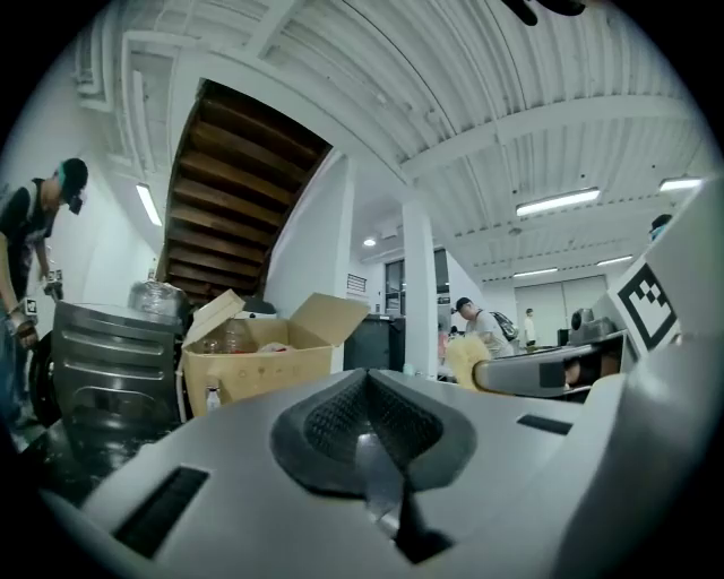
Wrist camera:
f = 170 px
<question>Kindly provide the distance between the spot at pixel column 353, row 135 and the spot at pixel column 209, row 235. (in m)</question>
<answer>~1.764 meters</answer>
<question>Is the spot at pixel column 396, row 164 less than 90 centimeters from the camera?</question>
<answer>No</answer>
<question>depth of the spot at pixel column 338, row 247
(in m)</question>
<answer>~1.086 meters</answer>
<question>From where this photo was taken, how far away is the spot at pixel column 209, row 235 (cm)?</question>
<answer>~146.3 centimeters</answer>
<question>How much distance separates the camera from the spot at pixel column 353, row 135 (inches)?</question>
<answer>~42.1 inches</answer>
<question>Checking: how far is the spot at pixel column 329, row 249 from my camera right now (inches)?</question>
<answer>~45.5 inches</answer>
